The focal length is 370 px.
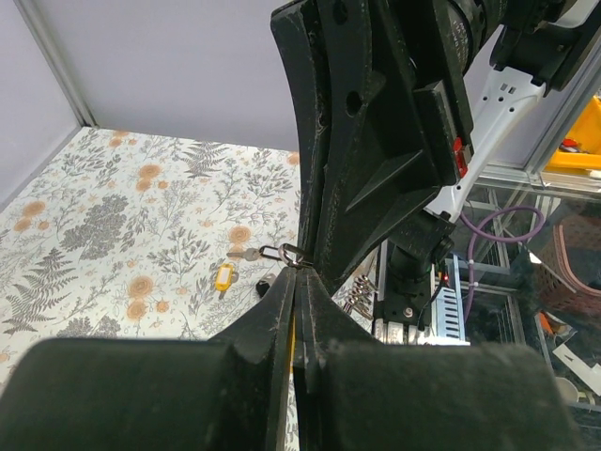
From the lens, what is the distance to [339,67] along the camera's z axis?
5.60 inches

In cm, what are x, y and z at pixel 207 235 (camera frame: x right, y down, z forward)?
(-16.9, 0.9, 64.5)

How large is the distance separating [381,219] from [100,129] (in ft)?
2.87

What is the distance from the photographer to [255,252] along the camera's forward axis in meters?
0.62

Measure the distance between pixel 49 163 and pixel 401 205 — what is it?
84.7 centimetres

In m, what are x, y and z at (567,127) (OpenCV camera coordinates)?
(0.497, -0.193, 0.677)

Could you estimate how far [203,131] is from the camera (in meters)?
0.86

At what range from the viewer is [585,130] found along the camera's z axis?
776 millimetres

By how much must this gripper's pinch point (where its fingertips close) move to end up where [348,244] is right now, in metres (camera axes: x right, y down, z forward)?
(0.024, -0.012, 0.012)

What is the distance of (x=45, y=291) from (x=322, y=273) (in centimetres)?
59.5

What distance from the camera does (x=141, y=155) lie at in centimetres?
78.5

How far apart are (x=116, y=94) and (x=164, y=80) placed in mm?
138

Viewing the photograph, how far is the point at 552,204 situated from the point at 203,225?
0.70m

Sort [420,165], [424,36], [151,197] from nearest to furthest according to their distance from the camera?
1. [424,36]
2. [420,165]
3. [151,197]

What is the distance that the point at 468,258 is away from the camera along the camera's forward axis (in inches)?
23.96

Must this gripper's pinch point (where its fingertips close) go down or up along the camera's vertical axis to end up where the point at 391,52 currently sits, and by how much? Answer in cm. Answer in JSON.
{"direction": "up", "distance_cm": 8.7}

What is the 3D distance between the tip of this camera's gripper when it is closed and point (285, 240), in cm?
49.1

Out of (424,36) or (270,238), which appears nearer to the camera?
(424,36)

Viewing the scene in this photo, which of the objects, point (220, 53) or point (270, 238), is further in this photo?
point (220, 53)

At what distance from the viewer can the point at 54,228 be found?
2.146 ft

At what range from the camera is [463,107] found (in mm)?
163

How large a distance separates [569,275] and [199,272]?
2.097 ft

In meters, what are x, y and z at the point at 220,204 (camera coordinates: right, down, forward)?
(-0.156, -0.049, 0.693)

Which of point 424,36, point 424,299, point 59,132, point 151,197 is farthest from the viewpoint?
point 59,132

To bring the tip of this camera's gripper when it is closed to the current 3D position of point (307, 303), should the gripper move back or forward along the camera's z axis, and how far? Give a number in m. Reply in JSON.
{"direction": "back", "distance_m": 0.048}

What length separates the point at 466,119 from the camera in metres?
0.17

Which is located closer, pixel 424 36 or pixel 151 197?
pixel 424 36
